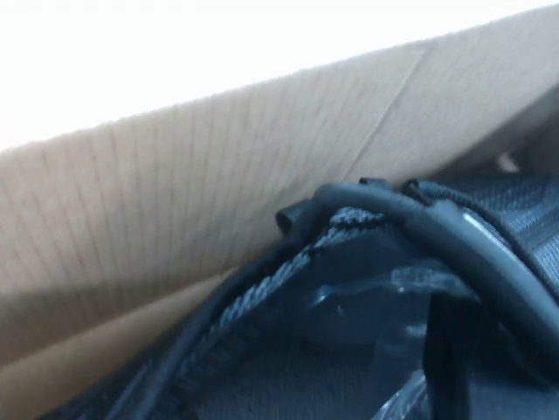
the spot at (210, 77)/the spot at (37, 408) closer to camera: The spot at (210, 77).
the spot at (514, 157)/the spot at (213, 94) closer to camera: The spot at (213, 94).
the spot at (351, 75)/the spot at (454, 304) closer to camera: The spot at (454, 304).
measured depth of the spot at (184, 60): 11.3cm.
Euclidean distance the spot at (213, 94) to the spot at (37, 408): 14.6cm.
